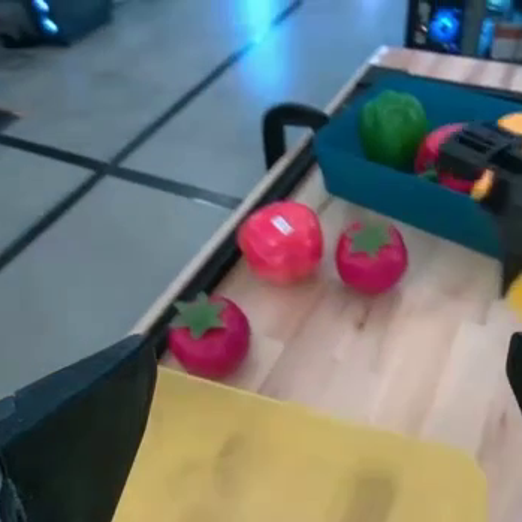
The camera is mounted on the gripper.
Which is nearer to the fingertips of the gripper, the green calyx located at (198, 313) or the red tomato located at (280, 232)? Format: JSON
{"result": "green calyx"}
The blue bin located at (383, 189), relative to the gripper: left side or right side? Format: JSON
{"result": "right"}
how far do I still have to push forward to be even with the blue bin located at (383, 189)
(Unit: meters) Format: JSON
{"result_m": 0.417}
